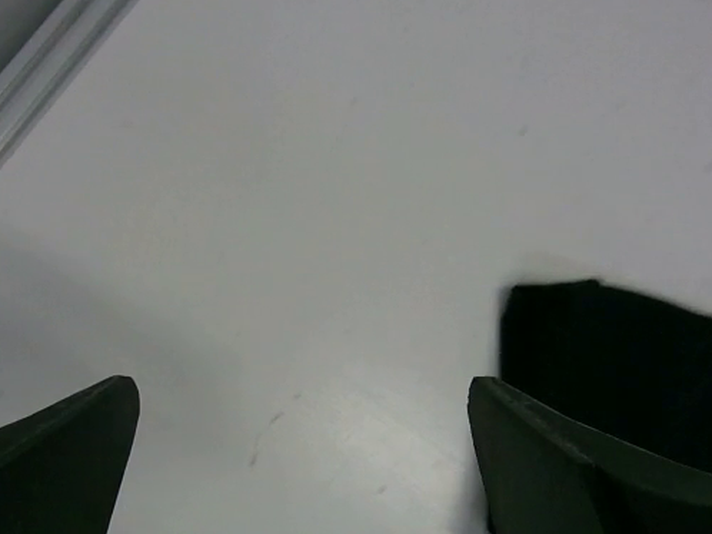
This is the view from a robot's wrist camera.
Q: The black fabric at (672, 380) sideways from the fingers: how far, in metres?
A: Right by 0.284 metres
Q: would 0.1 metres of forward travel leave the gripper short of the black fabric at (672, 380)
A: Yes
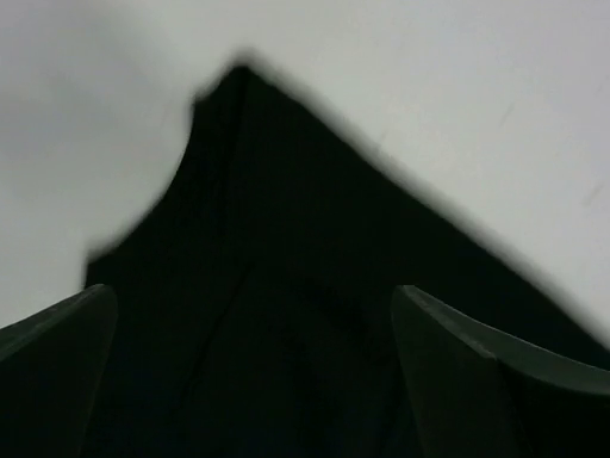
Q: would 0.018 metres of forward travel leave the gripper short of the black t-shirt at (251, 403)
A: Yes
